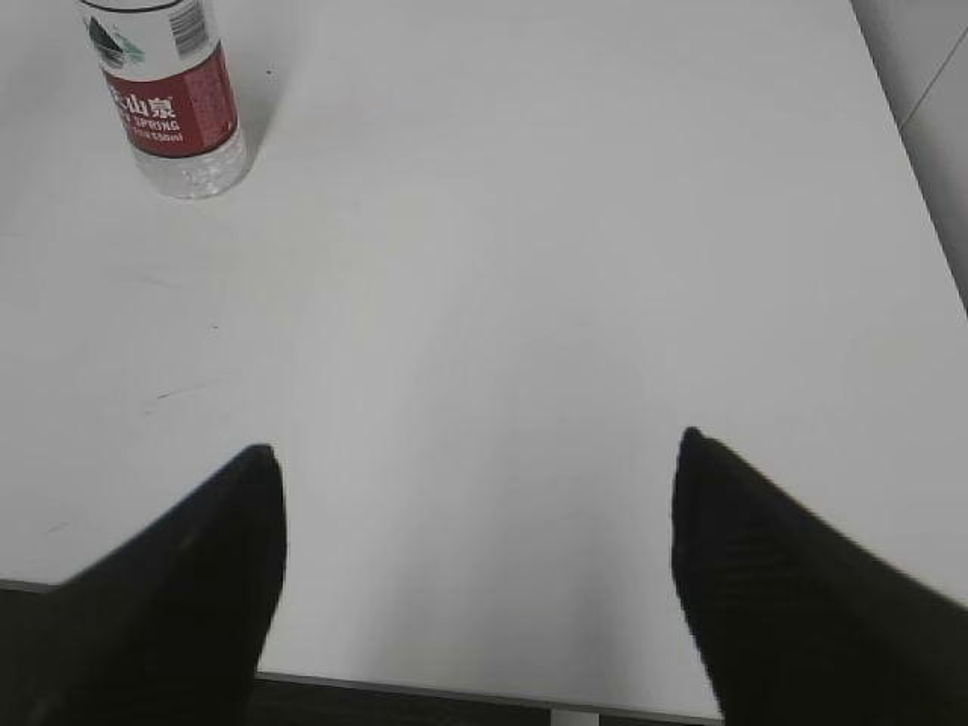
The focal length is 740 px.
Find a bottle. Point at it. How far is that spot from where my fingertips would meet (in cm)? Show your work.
Where the fingertips would meet: pixel (480, 491), depth ≈ 12.1 cm
Bottle: pixel (159, 49), depth ≈ 37.0 cm
Forward = object depth - fingertip depth = 37.0 - 12.1 = 24.9 cm
Right of the fingertips ≈ -16.1 cm
Down from the fingertips ≈ -16.7 cm
Distance = √(forward² + right² + down²) = √(24.9² + (-16.1)² + (-16.7)²) = 34.0 cm
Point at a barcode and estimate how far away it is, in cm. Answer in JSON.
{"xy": [189, 29], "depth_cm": 37.2}
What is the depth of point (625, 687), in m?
0.308
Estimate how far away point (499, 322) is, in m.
0.414
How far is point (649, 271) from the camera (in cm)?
44.4
